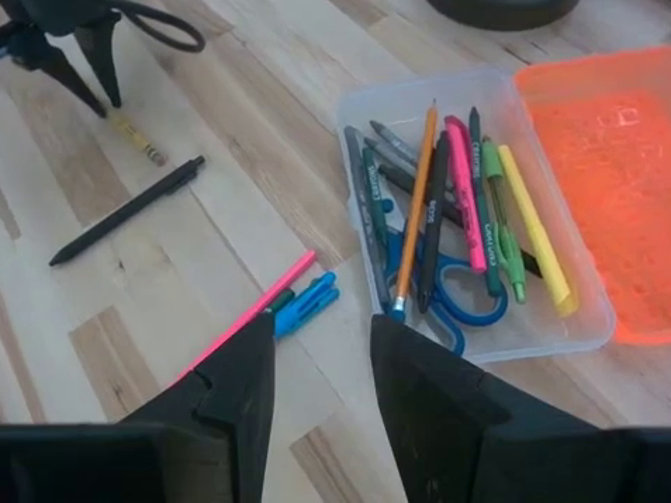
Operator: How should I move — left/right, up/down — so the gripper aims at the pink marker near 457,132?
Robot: Right: 12.4 cm; up: 1.9 cm.
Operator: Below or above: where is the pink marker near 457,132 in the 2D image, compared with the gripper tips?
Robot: Above.
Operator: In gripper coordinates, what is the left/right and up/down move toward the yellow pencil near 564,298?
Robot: Right: 16.1 cm; down: 6.7 cm.
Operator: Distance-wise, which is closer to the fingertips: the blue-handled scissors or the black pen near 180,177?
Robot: The blue-handled scissors.
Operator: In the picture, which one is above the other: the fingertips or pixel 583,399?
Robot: The fingertips.
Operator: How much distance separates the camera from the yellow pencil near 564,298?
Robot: 27.4 cm.
